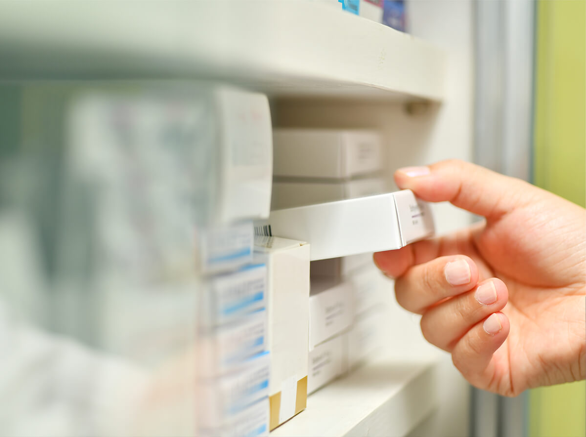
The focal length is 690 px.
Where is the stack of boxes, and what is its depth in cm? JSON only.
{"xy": [339, 276], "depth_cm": 37.9}
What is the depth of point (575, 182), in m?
0.365
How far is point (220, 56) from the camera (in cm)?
23.5
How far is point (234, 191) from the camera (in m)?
0.250
